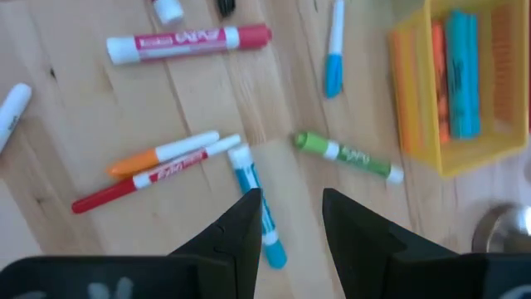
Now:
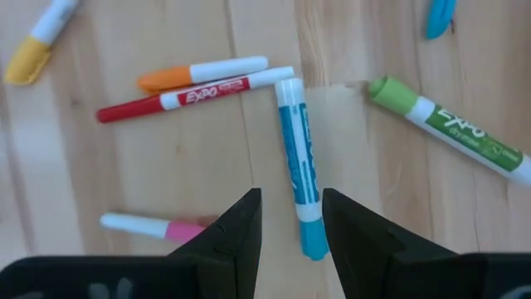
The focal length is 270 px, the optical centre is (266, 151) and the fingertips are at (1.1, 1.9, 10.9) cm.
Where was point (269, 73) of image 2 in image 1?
[221, 143]
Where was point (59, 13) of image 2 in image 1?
[8, 123]
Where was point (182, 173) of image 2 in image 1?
[163, 235]
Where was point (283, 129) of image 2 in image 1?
[241, 186]
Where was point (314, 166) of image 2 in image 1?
[267, 205]
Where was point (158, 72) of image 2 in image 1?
[128, 159]
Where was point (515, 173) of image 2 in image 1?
[389, 177]
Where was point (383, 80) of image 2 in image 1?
[305, 135]
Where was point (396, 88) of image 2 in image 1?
[313, 139]
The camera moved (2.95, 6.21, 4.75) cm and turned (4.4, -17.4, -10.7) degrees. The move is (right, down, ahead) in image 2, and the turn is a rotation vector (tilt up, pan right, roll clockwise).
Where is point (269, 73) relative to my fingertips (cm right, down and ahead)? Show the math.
Same point in image 1: (221, 143)
Lens distortion: small
With the camera's turn undone = (221, 143) rotated by (-4.4, 17.4, 10.7) degrees = (304, 163)
Disparity in y = 163 - 73 = 90 px
Pixels from centre = 163 - 151 = 12 px
Depth = (focal length · move down - pixels from centre · move ahead) / disparity = (270 · 6.21 - 12 · 4.75) / 90 = (1676.7 - 57) / 90 = 1619.7 / 90 = 18.0 cm
Right of the camera = (x - centre x) · depth / focal length = (269 - 266) · 18.0 / 270 = 0.2 cm
Down from the camera = (y - centre y) · depth / focal length = (73 - 151) · 18.0 / 270 = -5.2 cm
Offset = (right, down, depth) - fingertips = (0.2, -5.2, 18.0) - (1.1, 1.9, 10.9) = (-0.9, -7.1, 7.1) cm
Between the fingers? no
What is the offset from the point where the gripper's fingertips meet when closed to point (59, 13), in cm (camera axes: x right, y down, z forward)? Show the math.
Same point in image 1: (8, 123)
Lens distortion: small
With the camera's turn undone = (8, 123) rotated by (-4.4, 17.4, 10.7) degrees = (139, 116)
Disparity in y = 116 - 13 = 103 px
Pixels from centre = 116 - 151 = -35 px
Depth = (focal length · move down - pixels from centre · move ahead) / disparity = (270 · 6.21 - (-35) · 4.75) / 103 = (1676.7 - (-166.25)) / 103 = 1842.95 / 103 = 17.9 cm
Right of the camera ≈ -13.9 cm
Down from the camera ≈ -9.2 cm
Offset = (right, down, depth) - fingertips = (-13.9, -9.2, 17.9) - (1.1, 1.9, 10.9) = (-15.0, -11.1, 7.0) cm
Between the fingers? no
